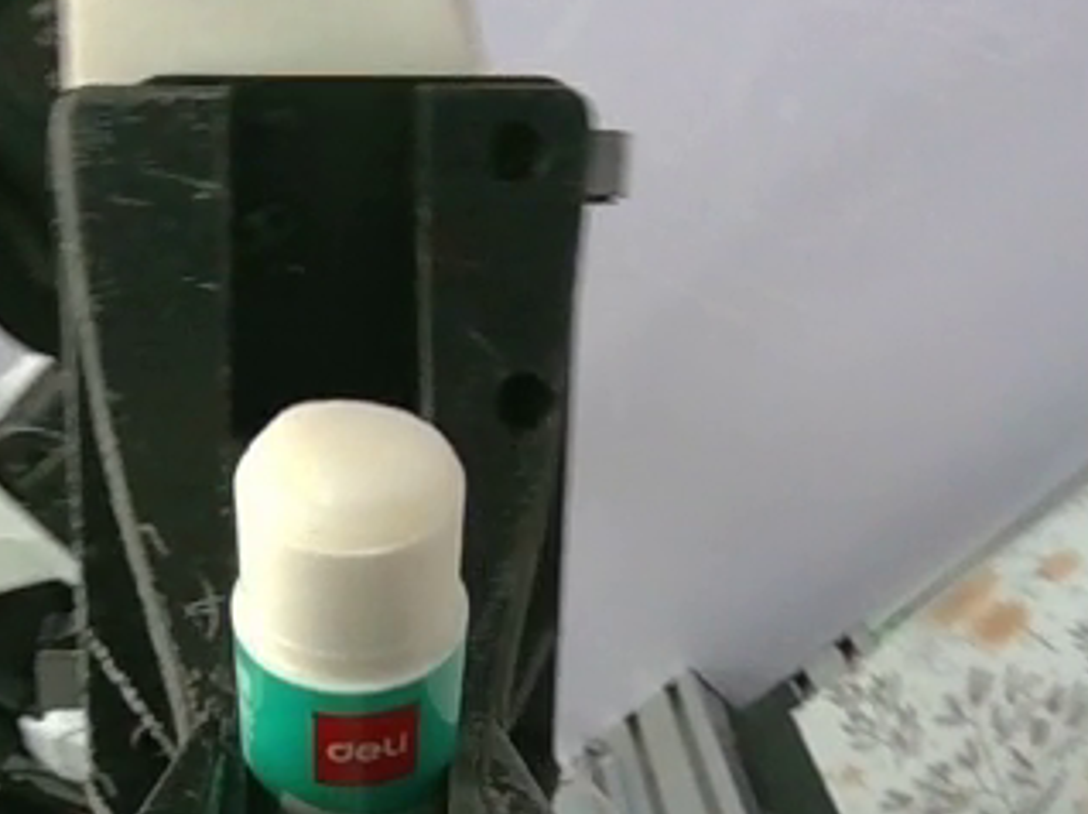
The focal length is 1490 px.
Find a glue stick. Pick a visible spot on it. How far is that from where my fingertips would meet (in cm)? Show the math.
Where the fingertips would meet: pixel (351, 753), depth: about 14.9 cm
Glue stick: pixel (350, 483), depth: about 10.8 cm
Ahead = object depth - fingertip depth = 10.8 - 14.9 = -4.1 cm
Right of the fingertips: about 0.0 cm
Down from the fingertips: about -2.5 cm
Total distance = sqrt(ahead^2 + right^2 + down^2) = sqrt((-4.1)^2 + 0.0^2 + (-2.5)^2) = 4.8 cm
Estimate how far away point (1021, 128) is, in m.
0.72
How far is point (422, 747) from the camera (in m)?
0.12
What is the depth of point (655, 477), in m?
0.80
